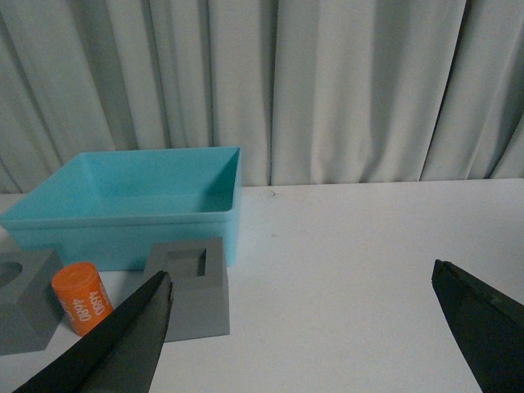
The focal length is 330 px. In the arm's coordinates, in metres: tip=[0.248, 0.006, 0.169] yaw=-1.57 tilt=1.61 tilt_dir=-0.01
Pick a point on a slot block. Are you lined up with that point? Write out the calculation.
Slot block: pixel (192, 286)
Where the gripper would land if it went straight down: below the image
Offset right in the image: about -0.088 m
Offset up in the image: about 0.188 m
Image right, in the arm's axes = (cos(yaw), sin(yaw)) = (cos(-1.57), sin(-1.57)) = (0.001, -1.000)
Image up, in the arm's axes = (-sin(yaw), cos(yaw)) = (1.000, 0.001)
Move = offset right * image right + offset up * image up = -0.088 * (0.001, -1.000) + 0.188 * (1.000, 0.001) = (0.188, 0.088) m
Goal = tip + move = (0.248, 0.006) + (0.188, 0.088) = (0.436, 0.094) m
Distance to move = sqrt(0.188^2 + 0.088^2) = 0.208 m
Lined up (within 0.02 m)? 0.208 >= 0.02, so no
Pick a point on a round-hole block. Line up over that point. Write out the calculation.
Round-hole block: pixel (20, 298)
Where the gripper would land if it went straight down: below the image
Offset right in the image: about -0.270 m
Offset up in the image: about 0.177 m
Image right, in the arm's axes = (cos(yaw), sin(yaw)) = (cos(-1.57), sin(-1.57)) = (0.001, -1.000)
Image up, in the arm's axes = (-sin(yaw), cos(yaw)) = (1.000, 0.001)
Move = offset right * image right + offset up * image up = -0.270 * (0.001, -1.000) + 0.177 * (1.000, 0.001) = (0.177, 0.270) m
Goal = tip + move = (0.248, 0.006) + (0.177, 0.270) = (0.425, 0.276) m
Distance to move = sqrt(0.177^2 + 0.270^2) = 0.323 m
Lined up to begin with (within 0.02 m)? 0.323 >= 0.02, so no
